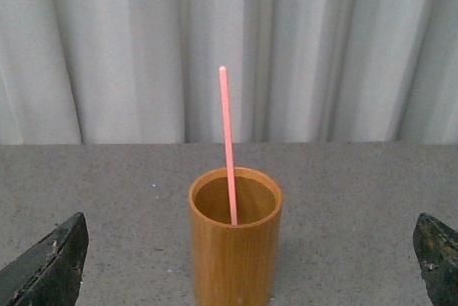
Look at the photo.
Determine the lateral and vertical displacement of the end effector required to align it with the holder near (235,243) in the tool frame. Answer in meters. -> Right: 0.012 meters, down: 0.173 meters.
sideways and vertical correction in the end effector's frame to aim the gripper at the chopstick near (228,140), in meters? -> Right: 0.007 meters, down: 0.124 meters.
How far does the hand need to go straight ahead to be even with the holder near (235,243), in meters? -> Approximately 0.163 meters.
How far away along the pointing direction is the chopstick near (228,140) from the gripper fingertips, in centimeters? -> Approximately 24.8 centimeters.
